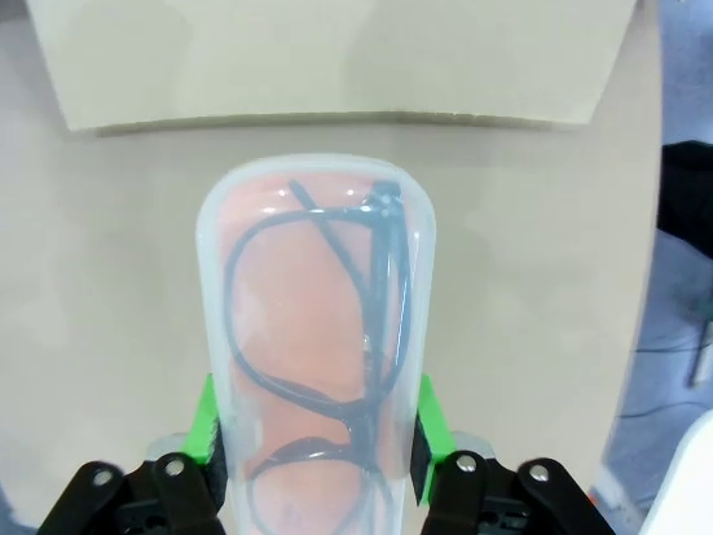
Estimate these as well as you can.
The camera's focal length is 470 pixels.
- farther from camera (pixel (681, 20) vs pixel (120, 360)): pixel (681, 20)
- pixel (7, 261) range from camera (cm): 29
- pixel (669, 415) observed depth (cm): 154
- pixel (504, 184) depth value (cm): 31
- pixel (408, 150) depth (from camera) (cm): 30
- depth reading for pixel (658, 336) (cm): 143
